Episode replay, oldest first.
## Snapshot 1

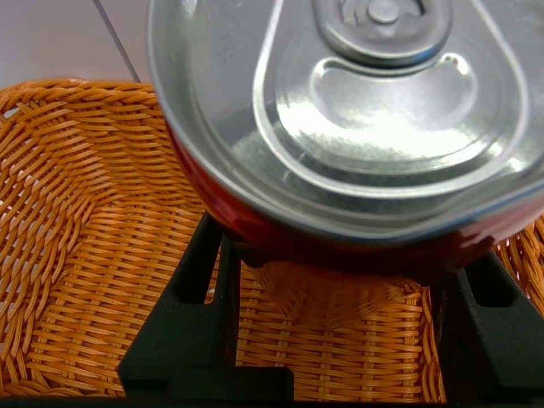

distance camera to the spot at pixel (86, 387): 20.4 cm.
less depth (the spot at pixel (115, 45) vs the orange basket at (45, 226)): The spot at pixel (115, 45).
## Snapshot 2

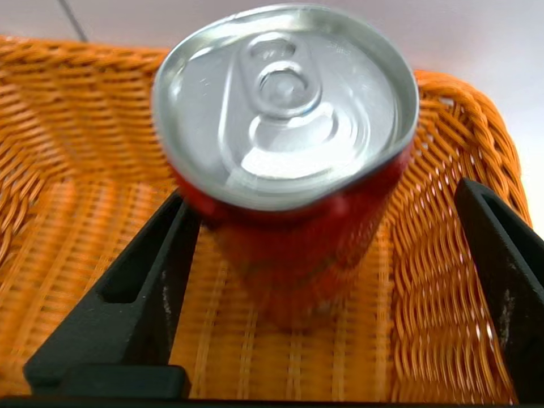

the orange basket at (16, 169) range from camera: 22.8 cm.
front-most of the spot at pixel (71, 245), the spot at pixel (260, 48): The spot at pixel (260, 48).
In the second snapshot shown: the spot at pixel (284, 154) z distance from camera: 7.4 cm.
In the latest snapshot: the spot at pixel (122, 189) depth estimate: 24.7 cm.
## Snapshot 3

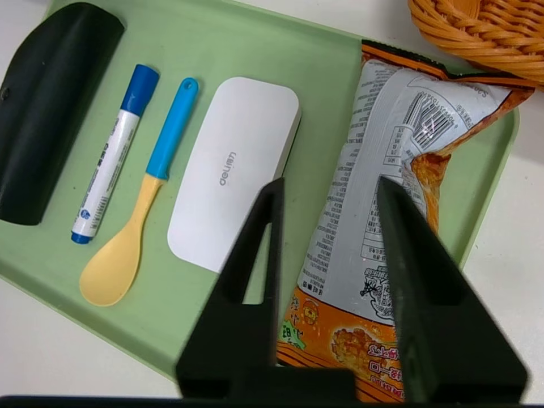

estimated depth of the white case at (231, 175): 24.0 cm.
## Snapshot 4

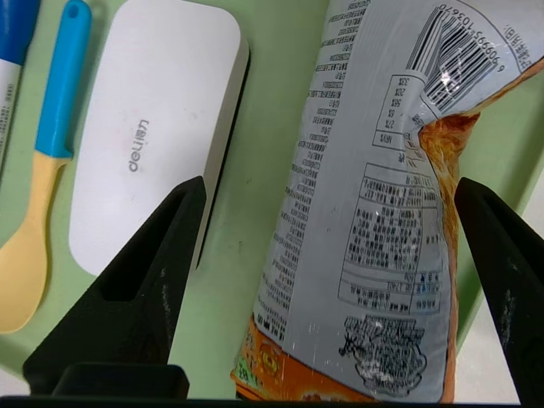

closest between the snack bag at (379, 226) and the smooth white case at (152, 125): The snack bag.
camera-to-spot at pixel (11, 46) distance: 20.0 cm.
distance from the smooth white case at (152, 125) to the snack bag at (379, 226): 10.4 cm.
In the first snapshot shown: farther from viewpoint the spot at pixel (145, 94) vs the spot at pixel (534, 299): The spot at pixel (145, 94).
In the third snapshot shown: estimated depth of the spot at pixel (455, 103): 18.6 cm.
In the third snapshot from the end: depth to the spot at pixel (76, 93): 20.2 cm.
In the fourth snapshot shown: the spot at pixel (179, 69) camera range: 15.7 cm.
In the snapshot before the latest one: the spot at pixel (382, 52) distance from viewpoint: 21.3 cm.
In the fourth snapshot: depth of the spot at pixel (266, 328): 13.0 cm.
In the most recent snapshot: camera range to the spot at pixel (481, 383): 16.1 cm.
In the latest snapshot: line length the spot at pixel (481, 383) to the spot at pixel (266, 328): 11.1 cm.
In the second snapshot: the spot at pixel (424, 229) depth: 19.3 cm.
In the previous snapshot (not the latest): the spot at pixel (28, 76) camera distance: 29.7 cm.
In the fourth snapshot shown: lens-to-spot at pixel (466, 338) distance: 16.3 cm.
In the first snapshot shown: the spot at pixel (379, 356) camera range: 20.6 cm.
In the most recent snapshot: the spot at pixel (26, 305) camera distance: 21.0 cm.
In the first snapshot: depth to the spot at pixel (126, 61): 20.8 cm.
